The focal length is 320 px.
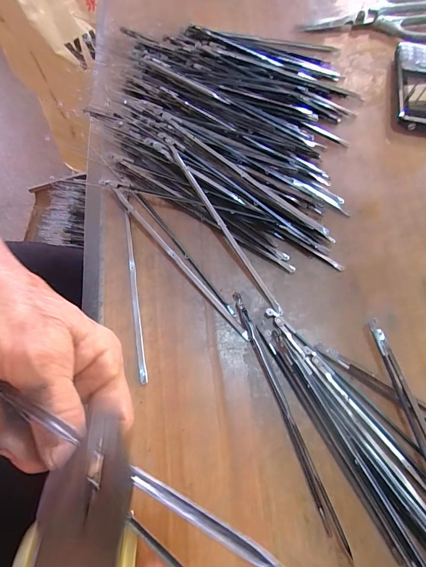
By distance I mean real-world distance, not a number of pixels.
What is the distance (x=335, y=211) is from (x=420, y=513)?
231 millimetres

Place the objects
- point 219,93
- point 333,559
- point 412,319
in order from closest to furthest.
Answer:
1. point 333,559
2. point 412,319
3. point 219,93

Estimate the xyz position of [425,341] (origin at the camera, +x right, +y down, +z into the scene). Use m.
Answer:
(0.169, 0.046, 0.247)

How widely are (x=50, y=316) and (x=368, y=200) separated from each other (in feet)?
0.93

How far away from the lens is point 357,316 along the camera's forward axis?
25.3cm

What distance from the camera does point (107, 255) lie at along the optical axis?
0.27m

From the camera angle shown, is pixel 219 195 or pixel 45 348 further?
pixel 219 195

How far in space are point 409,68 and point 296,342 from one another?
32.9cm

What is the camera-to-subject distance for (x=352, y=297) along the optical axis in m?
0.26

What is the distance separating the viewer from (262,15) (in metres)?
0.41

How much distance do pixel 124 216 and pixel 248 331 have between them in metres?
0.15

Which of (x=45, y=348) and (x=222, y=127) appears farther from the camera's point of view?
(x=222, y=127)

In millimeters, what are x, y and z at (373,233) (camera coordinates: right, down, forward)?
(145, -45, 283)

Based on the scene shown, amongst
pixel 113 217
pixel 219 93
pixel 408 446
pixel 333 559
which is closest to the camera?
pixel 333 559

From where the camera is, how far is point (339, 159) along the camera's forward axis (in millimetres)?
310

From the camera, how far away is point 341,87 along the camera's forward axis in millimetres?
345

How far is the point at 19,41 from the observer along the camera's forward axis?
64.5 centimetres

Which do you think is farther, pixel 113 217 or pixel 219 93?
pixel 219 93

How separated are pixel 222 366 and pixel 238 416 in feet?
0.12

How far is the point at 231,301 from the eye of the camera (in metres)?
0.26

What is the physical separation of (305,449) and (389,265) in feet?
0.55

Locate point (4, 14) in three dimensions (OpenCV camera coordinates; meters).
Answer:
(-0.372, -0.481, 0.580)

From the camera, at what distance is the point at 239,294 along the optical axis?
258 mm
